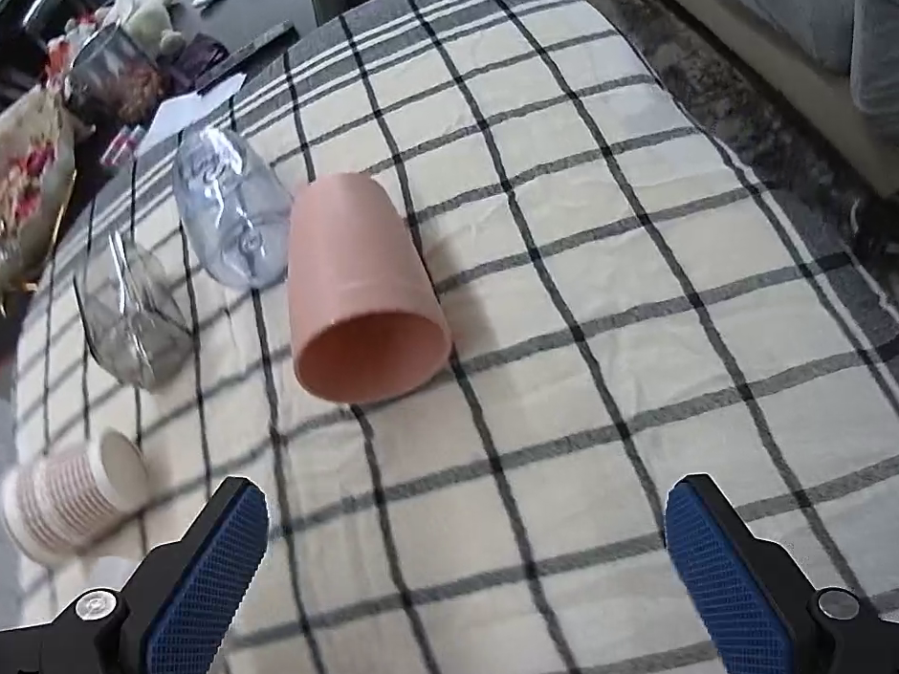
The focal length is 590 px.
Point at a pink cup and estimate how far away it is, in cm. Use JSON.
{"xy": [348, 353], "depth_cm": 29.1}
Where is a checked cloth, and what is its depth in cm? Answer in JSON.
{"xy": [470, 663], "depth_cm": 22.7}
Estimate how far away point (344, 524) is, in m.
0.28
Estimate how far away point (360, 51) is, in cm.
44.5
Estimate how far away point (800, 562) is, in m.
0.19
